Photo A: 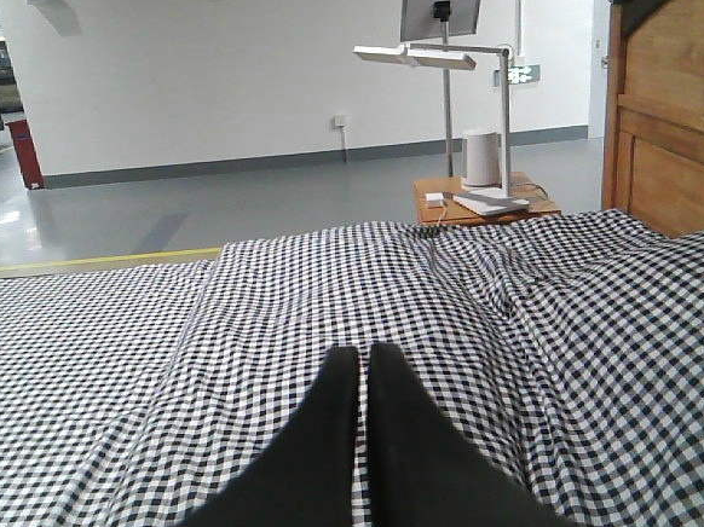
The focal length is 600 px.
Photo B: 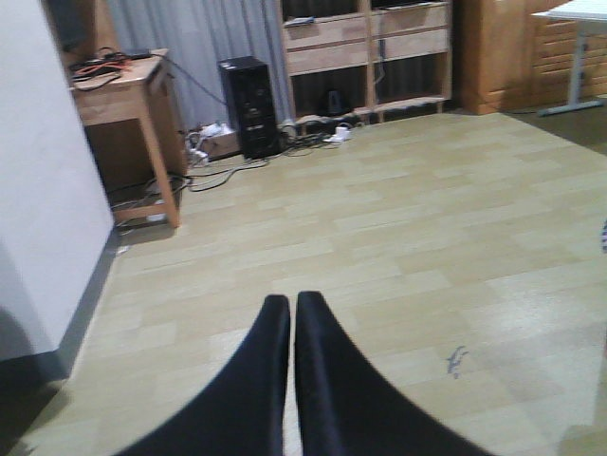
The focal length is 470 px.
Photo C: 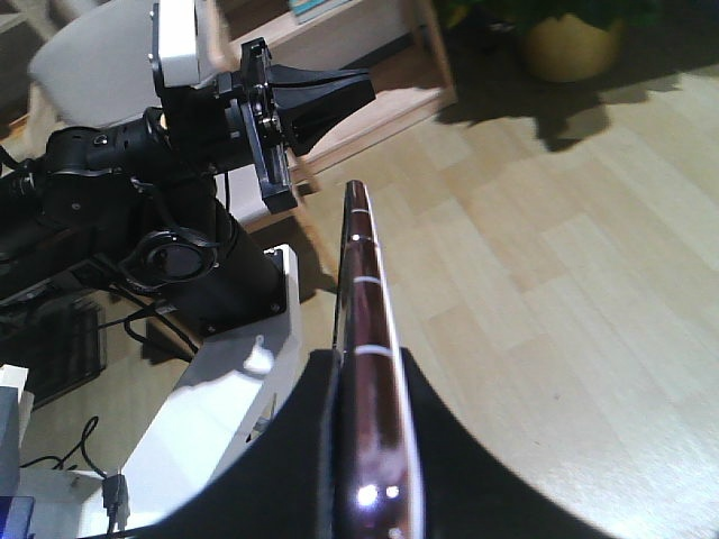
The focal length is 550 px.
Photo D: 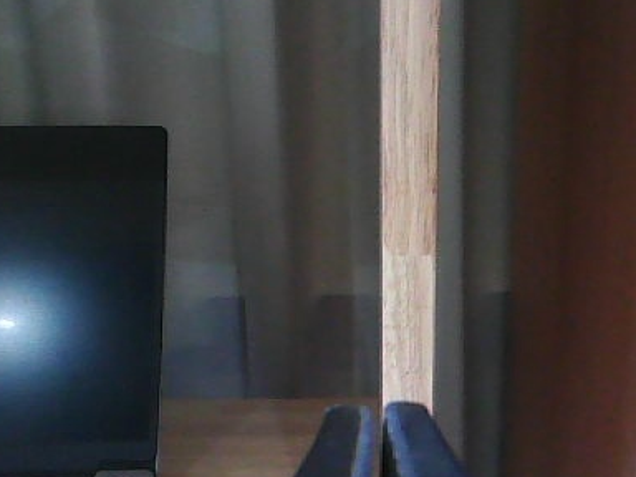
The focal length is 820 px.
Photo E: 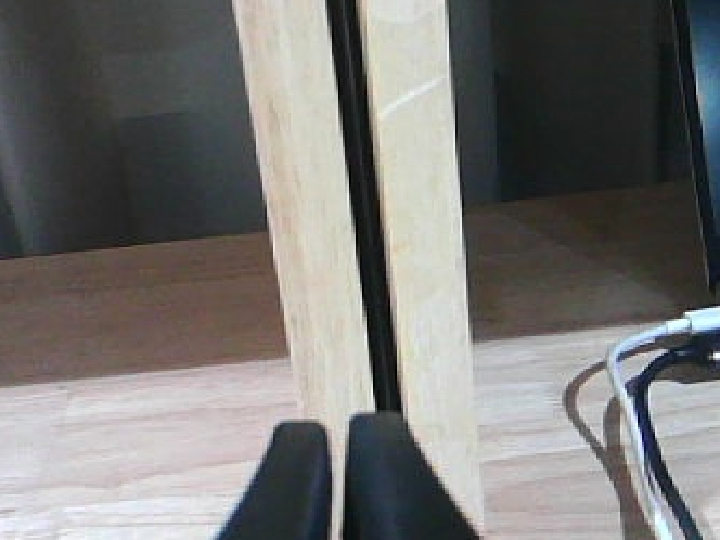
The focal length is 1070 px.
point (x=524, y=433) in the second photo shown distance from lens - 43.1 inches
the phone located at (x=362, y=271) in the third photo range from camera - 5.3 inches
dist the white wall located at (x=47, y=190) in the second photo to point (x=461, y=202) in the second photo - 67.2 inches
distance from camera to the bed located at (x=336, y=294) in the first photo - 43.7 inches
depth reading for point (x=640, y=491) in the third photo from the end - 40.6 inches
